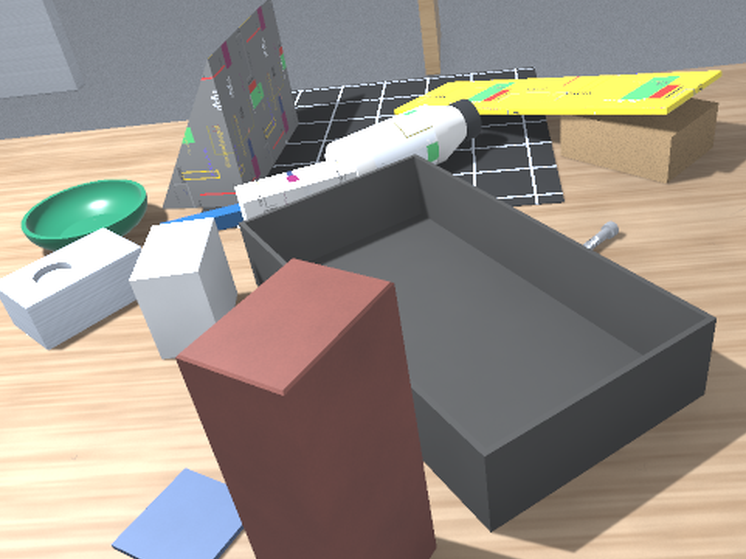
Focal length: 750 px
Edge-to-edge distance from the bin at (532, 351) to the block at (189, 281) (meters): 0.013
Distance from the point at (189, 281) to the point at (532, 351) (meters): 0.178
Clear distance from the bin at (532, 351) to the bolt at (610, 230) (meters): 0.036
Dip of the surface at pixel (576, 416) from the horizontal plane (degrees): 90
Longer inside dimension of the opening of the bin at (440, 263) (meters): 0.228
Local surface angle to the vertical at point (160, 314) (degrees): 0
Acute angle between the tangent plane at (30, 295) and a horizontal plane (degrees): 2
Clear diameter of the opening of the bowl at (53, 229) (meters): 0.079
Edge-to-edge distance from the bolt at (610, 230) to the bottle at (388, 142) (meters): 0.141
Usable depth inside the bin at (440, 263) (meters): 0.041
